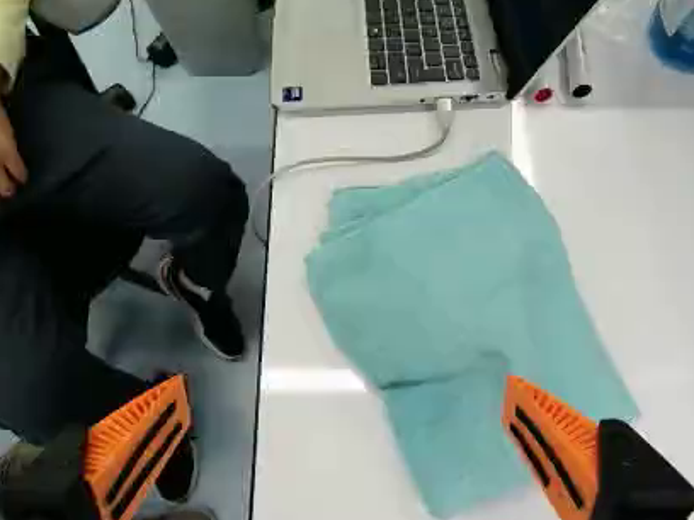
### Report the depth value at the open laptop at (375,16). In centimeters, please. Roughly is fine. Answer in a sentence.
The range from the camera to the open laptop at (375,16) is 44cm.

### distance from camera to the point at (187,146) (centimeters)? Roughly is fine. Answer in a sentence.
From the lens, the point at (187,146) is about 59cm away.

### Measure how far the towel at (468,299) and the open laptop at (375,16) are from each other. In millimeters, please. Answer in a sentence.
Measured point to point, the towel at (468,299) and the open laptop at (375,16) are 322mm apart.

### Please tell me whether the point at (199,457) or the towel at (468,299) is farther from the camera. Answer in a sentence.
In this photo, of the point at (199,457) and the towel at (468,299), the more distant one is the point at (199,457).

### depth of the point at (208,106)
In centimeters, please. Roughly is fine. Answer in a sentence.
The point at (208,106) has a depth from the camera of 144cm.

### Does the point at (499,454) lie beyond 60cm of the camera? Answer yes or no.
No

